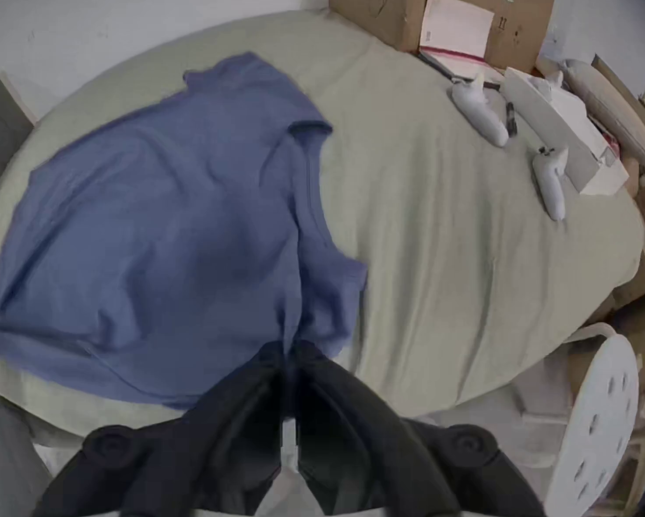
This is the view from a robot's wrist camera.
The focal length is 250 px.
By my estimate, pixel x=108, y=121 is 0.33 m from the camera.
By my estimate, pixel x=279, y=137 is 0.26 m from the camera.
By my estimate, pixel x=285, y=325 is 0.17 m from the camera.
By my estimate, pixel x=235, y=101 is 0.29 m from the camera.
By my estimate, pixel x=186, y=259 is 0.20 m from the camera.
By my estimate, pixel x=432, y=137 is 0.28 m from the camera.
